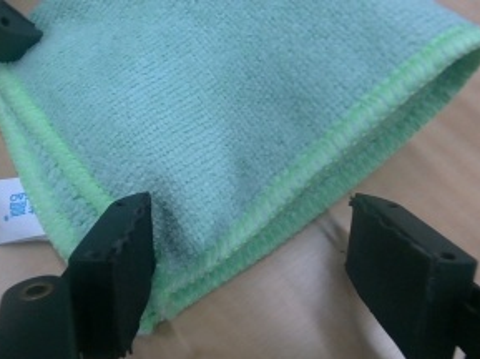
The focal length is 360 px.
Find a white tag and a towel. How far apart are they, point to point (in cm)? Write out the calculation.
White tag: at (14, 221), depth: about 11.3 cm
Towel: at (231, 105), depth: about 9.7 cm
Difference across the image: about 7.5 cm
Depth difference = 11.3 - 9.7 = 1.6 cm
Straight-line distance = sqrt(difference across the image^2 + depth difference^2) = sqrt(7.5^2 + 1.6^2) = 7.7 cm
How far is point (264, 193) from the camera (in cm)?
8.9
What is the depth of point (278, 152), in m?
0.092
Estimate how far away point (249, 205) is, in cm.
8.9
